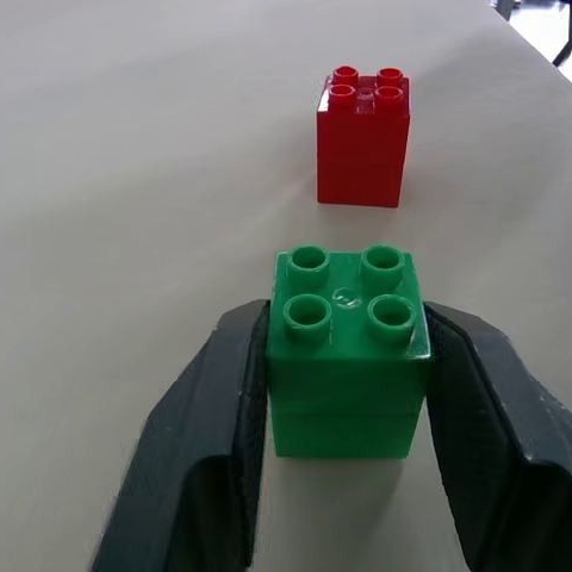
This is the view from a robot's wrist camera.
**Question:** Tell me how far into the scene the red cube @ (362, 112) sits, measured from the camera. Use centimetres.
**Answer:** 15.5 cm.

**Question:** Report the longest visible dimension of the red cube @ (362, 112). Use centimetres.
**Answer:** 4.6 cm.

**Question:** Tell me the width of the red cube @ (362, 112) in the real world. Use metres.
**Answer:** 0.030 m.

